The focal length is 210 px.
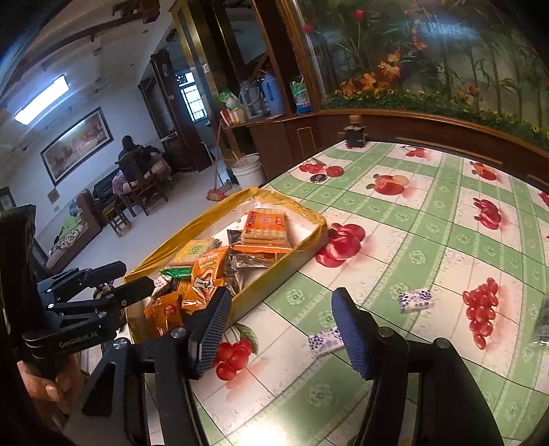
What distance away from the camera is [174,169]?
3.831m

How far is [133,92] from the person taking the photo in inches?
121.58

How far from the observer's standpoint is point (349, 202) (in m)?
0.345

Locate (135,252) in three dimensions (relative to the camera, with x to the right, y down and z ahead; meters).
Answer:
(-1.687, 0.190, 2.036)

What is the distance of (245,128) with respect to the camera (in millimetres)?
1930

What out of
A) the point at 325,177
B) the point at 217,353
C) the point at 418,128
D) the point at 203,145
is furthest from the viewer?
the point at 203,145

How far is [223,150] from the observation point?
7.495ft

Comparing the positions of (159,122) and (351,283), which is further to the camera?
(159,122)

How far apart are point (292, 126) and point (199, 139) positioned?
2723mm

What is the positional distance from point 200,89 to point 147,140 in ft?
9.604

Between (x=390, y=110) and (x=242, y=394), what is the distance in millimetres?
1324

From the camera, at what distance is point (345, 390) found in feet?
0.468

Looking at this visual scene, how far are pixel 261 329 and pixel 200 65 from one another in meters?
2.403

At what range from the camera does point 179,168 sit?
380.7 centimetres

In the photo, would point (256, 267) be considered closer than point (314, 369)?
No

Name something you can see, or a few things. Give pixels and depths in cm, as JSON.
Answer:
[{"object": "fruit-print tablecloth", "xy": [429, 220], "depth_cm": 26.2}]

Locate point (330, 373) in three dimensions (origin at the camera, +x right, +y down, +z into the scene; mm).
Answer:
(46, 125, 160)

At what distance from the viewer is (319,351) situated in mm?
168
